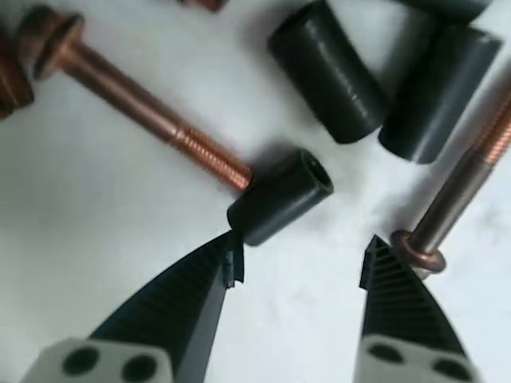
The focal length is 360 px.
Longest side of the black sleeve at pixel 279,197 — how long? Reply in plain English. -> The estimated length of the black sleeve at pixel 279,197 is 3.7 cm.
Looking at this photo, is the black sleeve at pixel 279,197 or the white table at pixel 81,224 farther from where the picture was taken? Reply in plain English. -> Looking at the black sleeve at pixel 279,197 and the white table at pixel 81,224, the one further back is the white table.
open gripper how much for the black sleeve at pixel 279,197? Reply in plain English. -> Side to side, the width of the black sleeve at pixel 279,197 is about 1.7 cm.
